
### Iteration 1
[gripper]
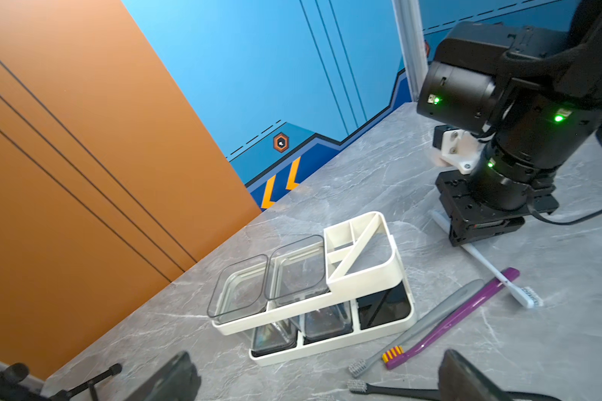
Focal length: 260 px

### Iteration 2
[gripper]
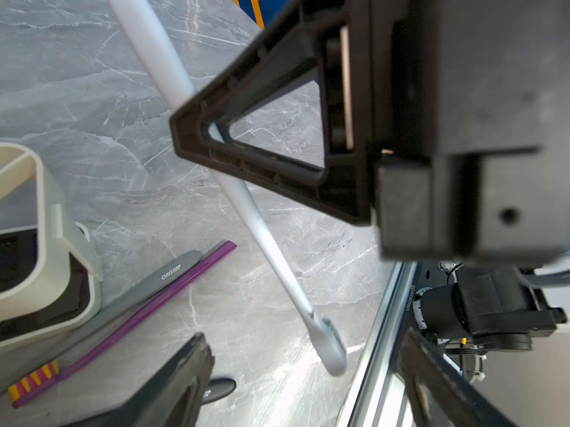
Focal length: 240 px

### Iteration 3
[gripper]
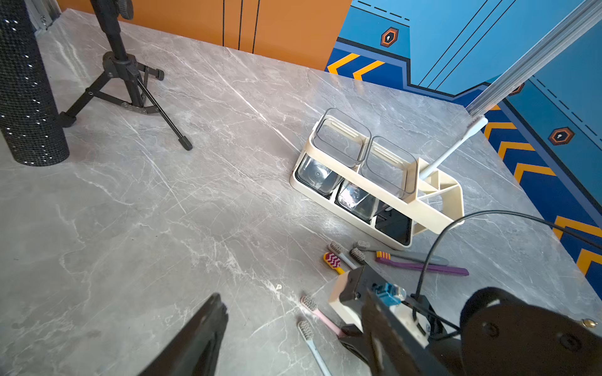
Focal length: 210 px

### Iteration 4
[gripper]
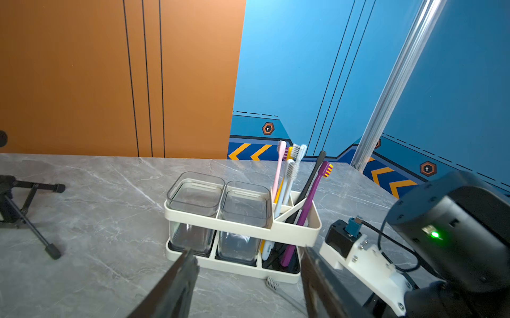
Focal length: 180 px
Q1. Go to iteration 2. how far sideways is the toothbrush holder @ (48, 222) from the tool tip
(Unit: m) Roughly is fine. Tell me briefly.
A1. Just about 0.14 m to the left.

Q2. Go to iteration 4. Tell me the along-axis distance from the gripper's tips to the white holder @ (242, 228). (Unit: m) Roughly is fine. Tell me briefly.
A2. Approx. 0.12 m.

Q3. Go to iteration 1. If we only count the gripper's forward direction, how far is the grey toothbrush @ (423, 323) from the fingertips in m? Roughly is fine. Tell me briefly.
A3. About 0.15 m, forward only.

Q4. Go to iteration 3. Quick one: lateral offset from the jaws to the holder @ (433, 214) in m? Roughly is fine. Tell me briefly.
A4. 0.18 m to the right, roughly.

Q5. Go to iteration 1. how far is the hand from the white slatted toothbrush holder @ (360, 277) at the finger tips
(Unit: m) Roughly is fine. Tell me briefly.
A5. My estimate: 0.16 m.

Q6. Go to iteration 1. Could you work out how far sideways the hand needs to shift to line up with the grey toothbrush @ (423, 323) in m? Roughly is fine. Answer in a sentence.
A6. It comes to 0.12 m to the right.

